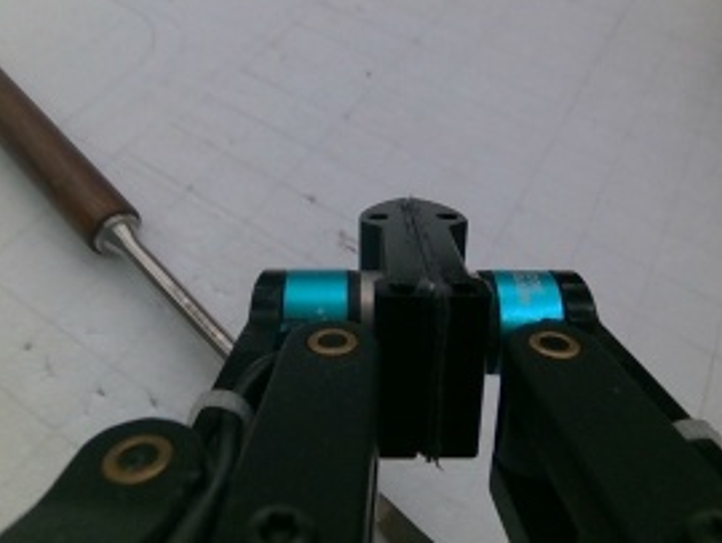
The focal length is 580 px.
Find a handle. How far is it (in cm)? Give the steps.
Pixel: (84, 196)
Endpoints: (2, 144), (39, 109)
Size in the image = √((39 - 2)² + (144 - 109)²) = 51 px
Physical size ≈ 1.6 cm
Depth = focal length × physical size / size in the image = 580 × 1.6 / 51 = 18.2 cm
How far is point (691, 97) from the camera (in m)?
0.25
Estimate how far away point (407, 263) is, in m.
0.08
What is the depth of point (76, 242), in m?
0.18
